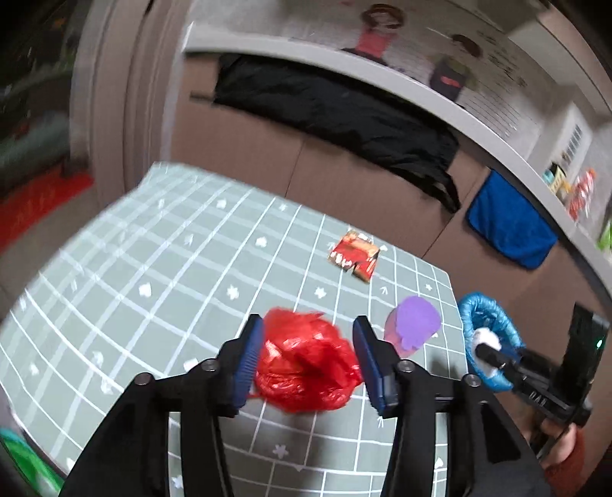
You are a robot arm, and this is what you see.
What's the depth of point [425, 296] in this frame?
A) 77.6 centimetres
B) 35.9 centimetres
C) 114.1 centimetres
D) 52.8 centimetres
B
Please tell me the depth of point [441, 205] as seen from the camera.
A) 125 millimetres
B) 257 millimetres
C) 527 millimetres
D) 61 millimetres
C
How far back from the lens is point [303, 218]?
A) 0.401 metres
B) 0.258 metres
A
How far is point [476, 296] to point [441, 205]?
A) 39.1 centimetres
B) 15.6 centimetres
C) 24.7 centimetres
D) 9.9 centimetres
C
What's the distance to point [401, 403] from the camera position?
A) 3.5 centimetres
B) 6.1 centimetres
B
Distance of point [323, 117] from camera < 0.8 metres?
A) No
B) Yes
B
